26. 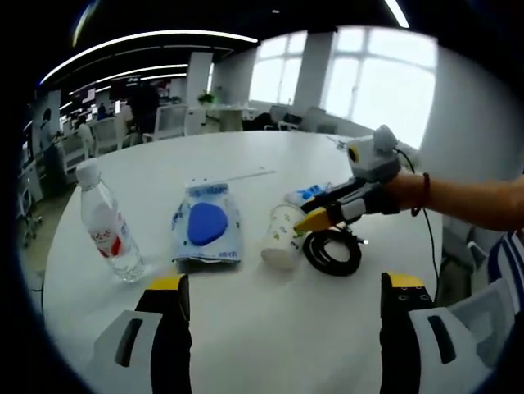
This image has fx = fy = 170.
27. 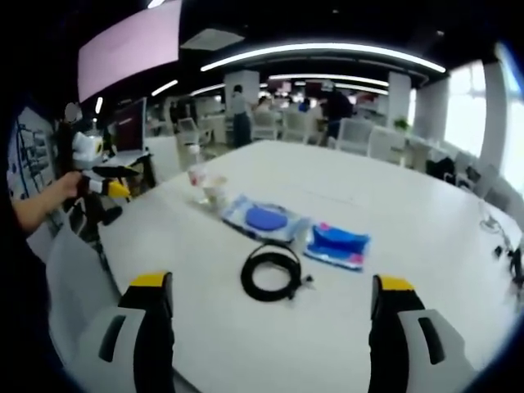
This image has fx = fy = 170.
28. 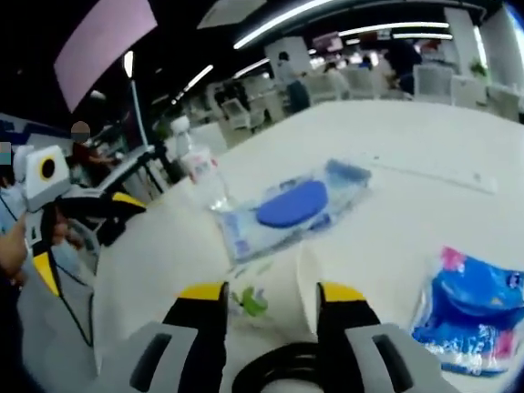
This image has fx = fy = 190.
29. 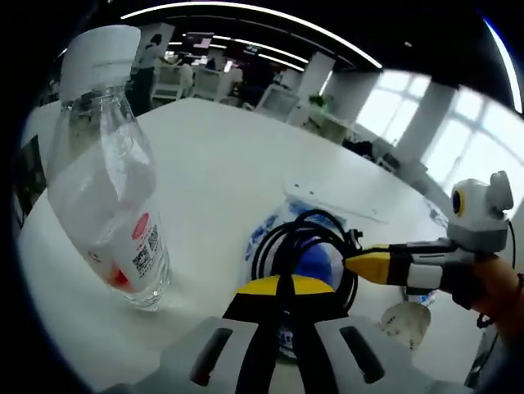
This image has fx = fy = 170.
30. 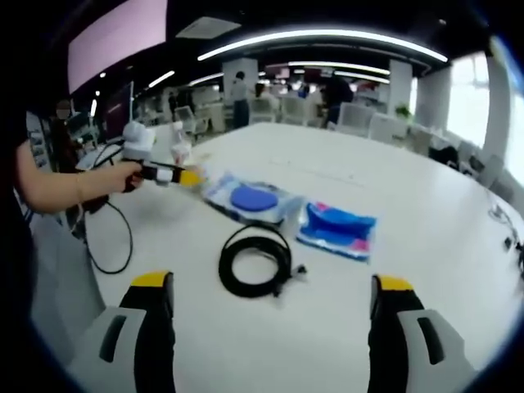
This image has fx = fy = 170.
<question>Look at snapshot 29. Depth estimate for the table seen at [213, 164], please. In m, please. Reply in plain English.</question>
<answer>0.30 m or so.</answer>
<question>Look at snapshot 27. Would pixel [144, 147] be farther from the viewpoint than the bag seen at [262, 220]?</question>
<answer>Yes.</answer>
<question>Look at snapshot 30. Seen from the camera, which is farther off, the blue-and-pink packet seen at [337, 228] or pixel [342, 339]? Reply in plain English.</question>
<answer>The blue-and-pink packet seen at [337, 228] lies farther out.</answer>
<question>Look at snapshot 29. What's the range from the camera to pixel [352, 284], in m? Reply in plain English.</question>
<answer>I'd say 0.17 m.</answer>
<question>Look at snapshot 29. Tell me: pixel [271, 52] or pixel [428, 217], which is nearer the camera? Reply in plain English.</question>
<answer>Pixel [428, 217], it seems.</answer>
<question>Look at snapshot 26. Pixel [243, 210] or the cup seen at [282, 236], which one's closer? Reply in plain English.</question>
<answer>Should be the cup seen at [282, 236].</answer>
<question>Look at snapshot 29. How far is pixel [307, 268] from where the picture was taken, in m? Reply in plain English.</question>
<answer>Maybe 0.19 m.</answer>
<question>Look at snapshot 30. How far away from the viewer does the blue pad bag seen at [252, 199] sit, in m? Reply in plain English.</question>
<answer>I'd say 0.36 m.</answer>
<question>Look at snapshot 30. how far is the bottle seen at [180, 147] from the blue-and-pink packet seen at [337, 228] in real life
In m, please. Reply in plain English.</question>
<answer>About 0.41 m apart.</answer>
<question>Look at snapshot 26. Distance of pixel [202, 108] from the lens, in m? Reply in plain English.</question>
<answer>Its depth is about 2.58 m.</answer>
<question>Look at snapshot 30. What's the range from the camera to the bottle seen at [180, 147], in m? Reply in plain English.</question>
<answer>About 0.39 m.</answer>
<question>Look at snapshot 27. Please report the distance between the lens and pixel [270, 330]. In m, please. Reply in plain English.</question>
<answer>0.21 m or so.</answer>
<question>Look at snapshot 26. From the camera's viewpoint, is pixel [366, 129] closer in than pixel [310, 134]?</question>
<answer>No.</answer>
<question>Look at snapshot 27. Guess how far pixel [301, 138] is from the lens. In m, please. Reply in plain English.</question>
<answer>Approximately 2.68 m.</answer>
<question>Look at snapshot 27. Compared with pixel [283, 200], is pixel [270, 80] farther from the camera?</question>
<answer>Yes.</answer>
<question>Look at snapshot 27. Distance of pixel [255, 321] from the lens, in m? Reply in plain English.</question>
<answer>0.22 m from the camera.</answer>
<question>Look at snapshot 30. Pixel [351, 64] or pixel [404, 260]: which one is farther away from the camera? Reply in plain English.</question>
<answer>Pixel [351, 64], I'd say.</answer>
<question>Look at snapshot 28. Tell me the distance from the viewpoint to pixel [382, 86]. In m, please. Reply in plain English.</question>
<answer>Depth: 1.79 m.</answer>
